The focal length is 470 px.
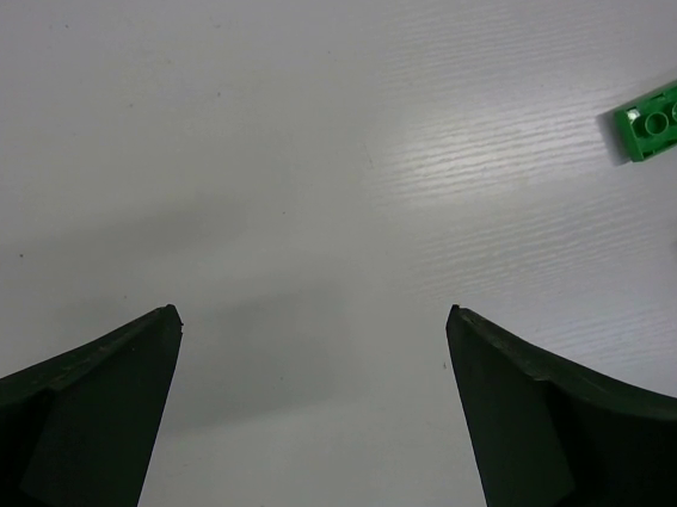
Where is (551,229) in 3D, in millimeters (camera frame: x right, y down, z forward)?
(125, -14, 276)

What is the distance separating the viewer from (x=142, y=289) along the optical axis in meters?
0.275

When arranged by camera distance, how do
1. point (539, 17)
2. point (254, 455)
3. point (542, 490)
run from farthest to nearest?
point (254, 455) → point (539, 17) → point (542, 490)

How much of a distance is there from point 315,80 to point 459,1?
3.56 inches

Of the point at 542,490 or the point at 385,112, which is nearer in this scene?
the point at 542,490

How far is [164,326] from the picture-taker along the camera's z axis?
0.450 feet

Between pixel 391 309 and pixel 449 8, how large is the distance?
173 mm

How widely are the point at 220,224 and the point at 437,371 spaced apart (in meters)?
0.157

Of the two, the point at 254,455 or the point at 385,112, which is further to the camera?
the point at 254,455

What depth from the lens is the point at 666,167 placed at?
0.898 feet

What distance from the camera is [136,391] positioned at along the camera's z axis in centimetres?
11.7

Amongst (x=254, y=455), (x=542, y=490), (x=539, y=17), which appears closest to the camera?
(x=542, y=490)

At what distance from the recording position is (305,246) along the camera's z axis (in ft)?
0.899

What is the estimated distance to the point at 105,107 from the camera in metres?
0.263

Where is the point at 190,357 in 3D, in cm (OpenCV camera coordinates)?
(-8.9, 6.3, 28.0)

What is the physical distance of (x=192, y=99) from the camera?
263 millimetres

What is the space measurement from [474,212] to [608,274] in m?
0.090

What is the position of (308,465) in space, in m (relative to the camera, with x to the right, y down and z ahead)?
(-0.019, 0.133, 0.290)

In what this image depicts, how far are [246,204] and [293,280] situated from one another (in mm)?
52

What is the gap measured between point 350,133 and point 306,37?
0.058 m

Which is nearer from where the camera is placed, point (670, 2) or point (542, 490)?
point (542, 490)

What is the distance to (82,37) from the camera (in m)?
0.259

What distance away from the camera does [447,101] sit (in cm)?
26.7
